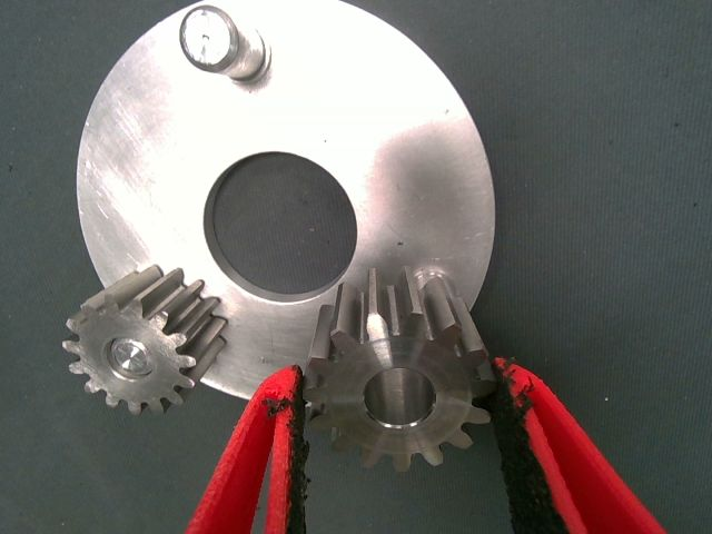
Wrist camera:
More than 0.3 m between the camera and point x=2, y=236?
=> No
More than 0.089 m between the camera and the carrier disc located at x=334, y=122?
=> Yes
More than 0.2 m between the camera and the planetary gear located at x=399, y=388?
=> No
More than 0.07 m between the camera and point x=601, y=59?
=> Yes
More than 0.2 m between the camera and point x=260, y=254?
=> No
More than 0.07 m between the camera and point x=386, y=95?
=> Yes
